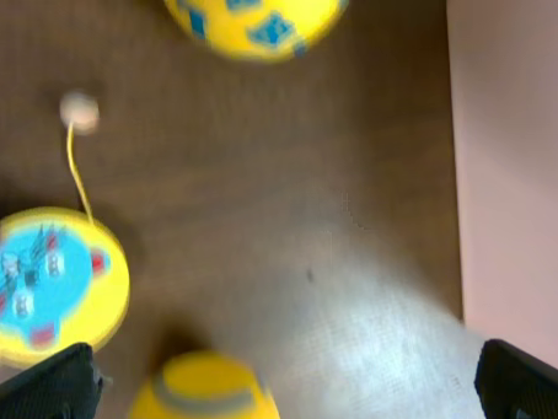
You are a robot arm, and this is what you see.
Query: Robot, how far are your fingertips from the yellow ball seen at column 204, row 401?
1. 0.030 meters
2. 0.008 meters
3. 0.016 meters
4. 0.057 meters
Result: 4
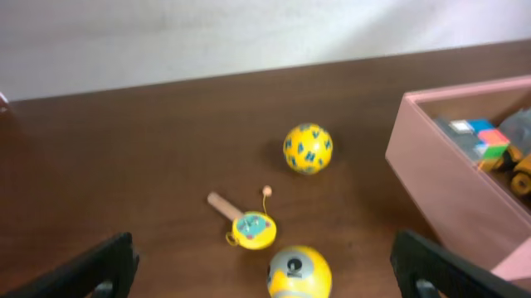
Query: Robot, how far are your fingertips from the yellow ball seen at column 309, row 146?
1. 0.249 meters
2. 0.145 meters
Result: 1
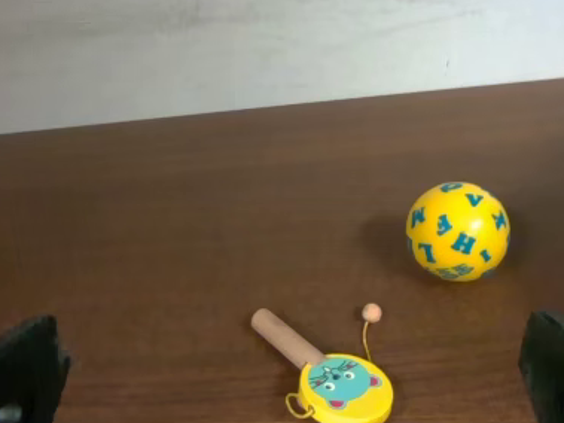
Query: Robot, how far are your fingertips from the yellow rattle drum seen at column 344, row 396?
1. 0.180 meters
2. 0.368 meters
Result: 1
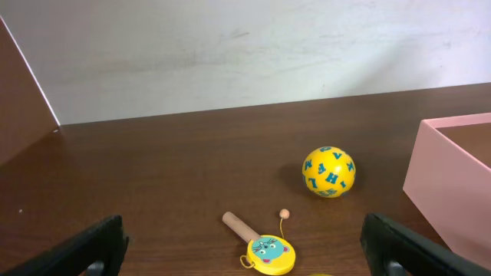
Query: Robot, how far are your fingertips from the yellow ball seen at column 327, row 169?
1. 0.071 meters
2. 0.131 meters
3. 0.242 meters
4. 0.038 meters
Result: 3
